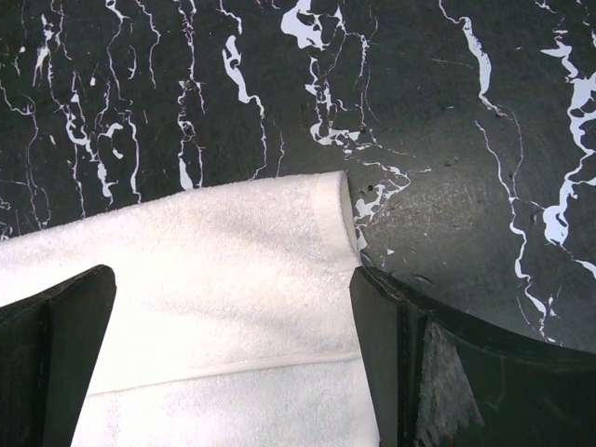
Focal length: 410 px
- From the jaws, how far left or right is the white towel located at column 229, row 367? In inches, please.
= 0.3 left
- Ignoring left-right and up-down, how far ahead of the fingers along the tool axis is the white towel located at column 229, row 367? In inches, please. Number only.
= 0.7
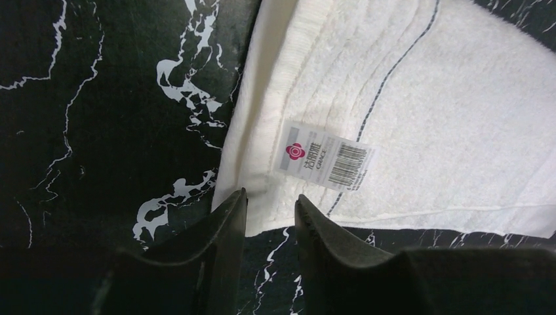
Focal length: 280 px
- From the jaws, how far left or right is the white towel located at column 419, row 78? In inches, please.
= 3.4 right
- Ignoring left-right and up-down, how far ahead of the fingers along the tool axis is the tag located at column 321, row 157? In inches, please. Number only.
= 0.7
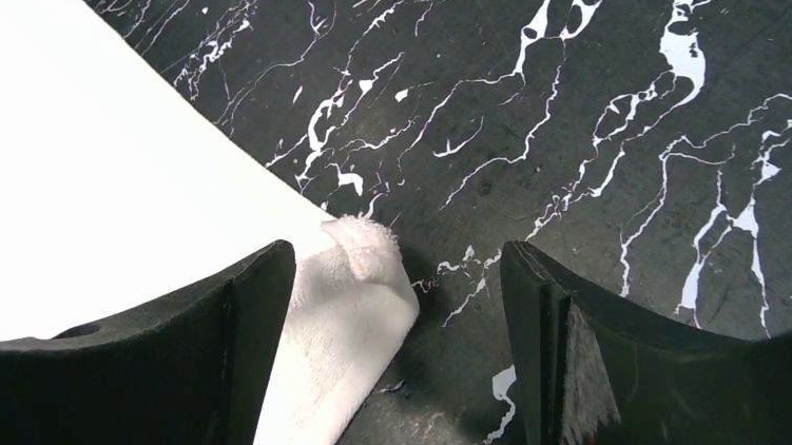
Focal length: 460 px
- From the jaws, how far left or right is the towel located at column 123, row 201? In inches, please.
= 6.3 left
- Ignoring left-right and up-down, how far ahead of the fingers along the tool axis is the towel located at column 123, row 201? In inches, please. Number only.
= 3.3
